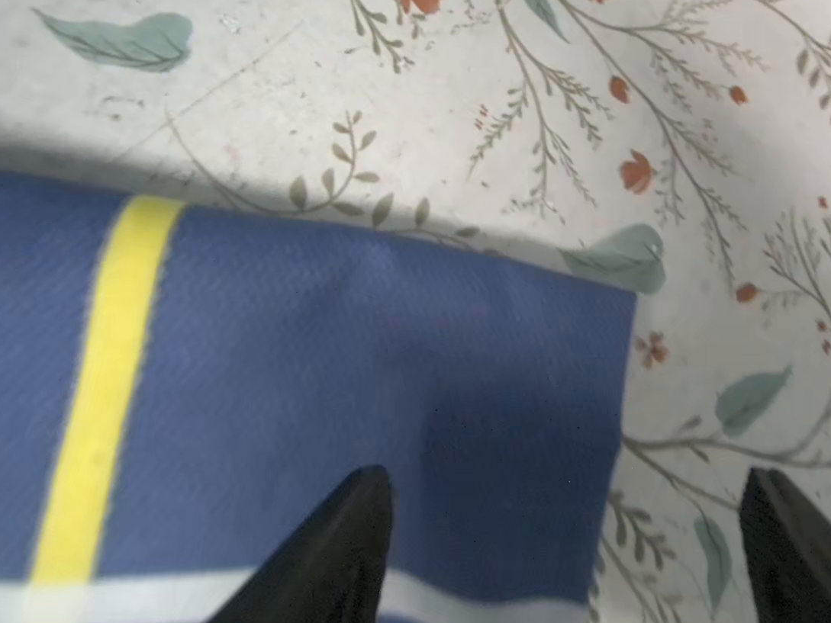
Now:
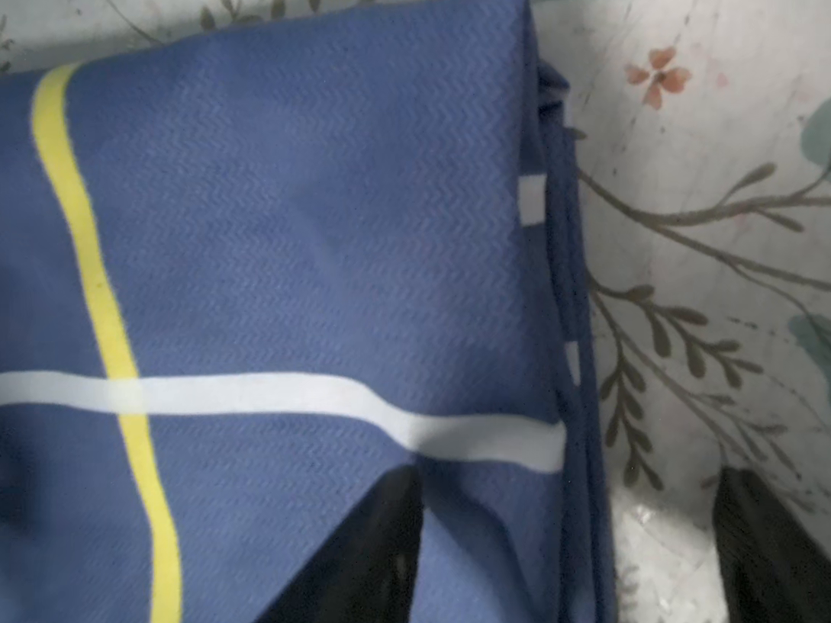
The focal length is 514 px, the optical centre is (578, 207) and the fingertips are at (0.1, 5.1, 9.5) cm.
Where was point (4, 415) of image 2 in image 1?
out of view
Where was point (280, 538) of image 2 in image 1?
out of view
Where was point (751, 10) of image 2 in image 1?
[703, 324]
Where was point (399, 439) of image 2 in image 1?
out of view
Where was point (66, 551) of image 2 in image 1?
out of view
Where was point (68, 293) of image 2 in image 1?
[22, 466]
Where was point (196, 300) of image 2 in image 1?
[231, 484]
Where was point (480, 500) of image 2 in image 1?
out of view
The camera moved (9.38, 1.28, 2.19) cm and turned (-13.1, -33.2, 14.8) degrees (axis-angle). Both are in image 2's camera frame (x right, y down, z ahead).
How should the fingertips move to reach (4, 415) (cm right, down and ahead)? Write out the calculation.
Same point in image 1: out of view, so can't triangulate
Depth ≈ 12.4 cm
Right of the camera ≈ -13.9 cm
Down from the camera ≈ 4.7 cm
Offset = (right, down, depth) - fingertips = (-13.9, 4.7, 12.4) - (0.1, 5.1, 9.5) = (-14.0, -0.4, 2.9) cm
Would the fingertips close on that exact spot? no
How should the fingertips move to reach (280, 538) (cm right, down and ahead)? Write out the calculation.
Same point in image 1: out of view, so can't triangulate
Depth ≈ 10.9 cm
Right of the camera ≈ -6.3 cm
Down from the camera ≈ 6.6 cm
Offset = (right, down, depth) - fingertips = (-6.3, 6.6, 10.9) - (0.1, 5.1, 9.5) = (-6.4, 1.5, 1.4) cm
Would the fingertips close on that exact spot? no
